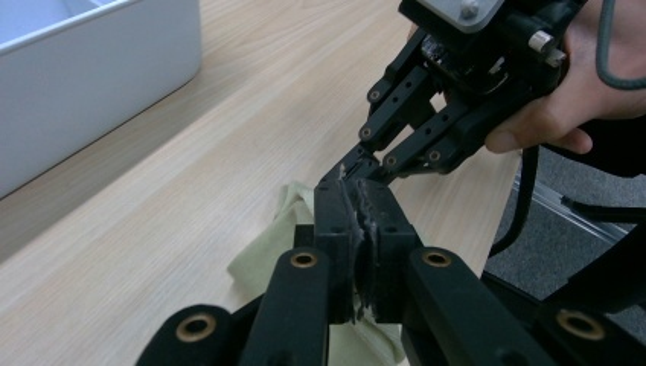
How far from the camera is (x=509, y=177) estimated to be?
26.6 centimetres

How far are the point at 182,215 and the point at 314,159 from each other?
9.5cm

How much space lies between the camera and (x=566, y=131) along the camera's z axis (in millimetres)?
141

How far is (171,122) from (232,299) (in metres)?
0.13

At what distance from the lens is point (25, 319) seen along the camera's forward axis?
0.15m

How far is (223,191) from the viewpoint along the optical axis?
8.15 inches

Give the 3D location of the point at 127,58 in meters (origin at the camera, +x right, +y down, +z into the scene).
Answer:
(-0.109, -0.069, 0.183)

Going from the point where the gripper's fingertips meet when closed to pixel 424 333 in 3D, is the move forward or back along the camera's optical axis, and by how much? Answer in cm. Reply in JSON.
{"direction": "back", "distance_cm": 4.9}

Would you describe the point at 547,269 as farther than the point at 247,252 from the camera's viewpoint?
Yes

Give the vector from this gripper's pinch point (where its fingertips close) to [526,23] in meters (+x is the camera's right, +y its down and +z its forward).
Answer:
(0.062, -0.064, 0.002)

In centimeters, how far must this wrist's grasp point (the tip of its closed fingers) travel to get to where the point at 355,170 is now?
7.6

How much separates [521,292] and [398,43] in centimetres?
34.2

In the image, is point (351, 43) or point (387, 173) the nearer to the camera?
point (387, 173)

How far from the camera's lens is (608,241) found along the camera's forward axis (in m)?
1.14

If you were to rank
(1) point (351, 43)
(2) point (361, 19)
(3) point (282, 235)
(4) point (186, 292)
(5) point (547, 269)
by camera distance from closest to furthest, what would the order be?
(4) point (186, 292), (3) point (282, 235), (1) point (351, 43), (2) point (361, 19), (5) point (547, 269)

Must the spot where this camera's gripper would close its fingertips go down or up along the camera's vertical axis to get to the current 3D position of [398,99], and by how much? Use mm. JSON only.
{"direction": "up", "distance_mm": 53}

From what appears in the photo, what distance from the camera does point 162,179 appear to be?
0.20 meters

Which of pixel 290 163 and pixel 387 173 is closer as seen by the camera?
pixel 387 173

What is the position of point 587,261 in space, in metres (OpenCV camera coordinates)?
(0.866, 0.256, 1.075)

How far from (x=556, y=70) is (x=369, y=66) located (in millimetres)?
193

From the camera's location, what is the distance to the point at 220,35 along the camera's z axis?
0.29m

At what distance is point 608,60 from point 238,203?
0.20 meters

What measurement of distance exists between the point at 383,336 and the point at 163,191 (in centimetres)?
15.0

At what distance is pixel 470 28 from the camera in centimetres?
12.0

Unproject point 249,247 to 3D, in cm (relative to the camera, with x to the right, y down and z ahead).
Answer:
(-4.3, 3.7, 19.0)

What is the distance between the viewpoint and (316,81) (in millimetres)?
281

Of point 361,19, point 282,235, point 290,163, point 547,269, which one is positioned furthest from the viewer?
point 547,269
